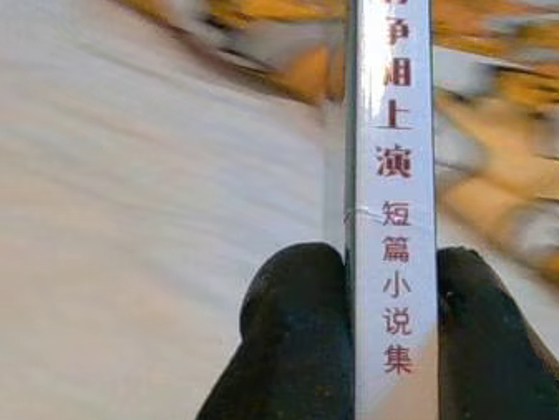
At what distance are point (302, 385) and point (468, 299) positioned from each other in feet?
0.076

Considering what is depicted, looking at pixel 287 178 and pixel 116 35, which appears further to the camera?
pixel 116 35

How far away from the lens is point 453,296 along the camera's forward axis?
0.259 ft

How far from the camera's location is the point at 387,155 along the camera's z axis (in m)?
0.082

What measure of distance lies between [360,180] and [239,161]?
0.442 metres

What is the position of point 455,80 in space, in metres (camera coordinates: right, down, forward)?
(0.145, -0.106, 0.552)

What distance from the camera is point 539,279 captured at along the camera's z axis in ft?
1.475

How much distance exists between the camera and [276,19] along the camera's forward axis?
0.600 meters

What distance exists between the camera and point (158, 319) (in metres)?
0.383

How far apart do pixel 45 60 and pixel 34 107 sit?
8.1 centimetres

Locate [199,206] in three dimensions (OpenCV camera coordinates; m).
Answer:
(-0.054, -0.001, 0.469)

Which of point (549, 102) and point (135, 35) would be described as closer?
point (549, 102)

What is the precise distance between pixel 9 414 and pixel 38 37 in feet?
1.361

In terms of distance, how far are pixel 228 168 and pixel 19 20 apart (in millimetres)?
297

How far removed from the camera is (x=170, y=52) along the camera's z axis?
0.652m

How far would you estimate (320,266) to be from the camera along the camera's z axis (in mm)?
89

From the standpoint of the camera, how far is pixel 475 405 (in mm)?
62

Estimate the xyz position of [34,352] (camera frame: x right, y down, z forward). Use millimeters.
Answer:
(-126, 74, 354)

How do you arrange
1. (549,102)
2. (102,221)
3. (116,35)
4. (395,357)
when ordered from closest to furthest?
(395,357)
(102,221)
(549,102)
(116,35)

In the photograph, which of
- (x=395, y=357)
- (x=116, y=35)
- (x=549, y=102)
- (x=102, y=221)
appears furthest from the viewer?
(x=116, y=35)

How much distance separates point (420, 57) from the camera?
88 mm

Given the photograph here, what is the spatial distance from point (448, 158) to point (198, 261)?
0.676 feet
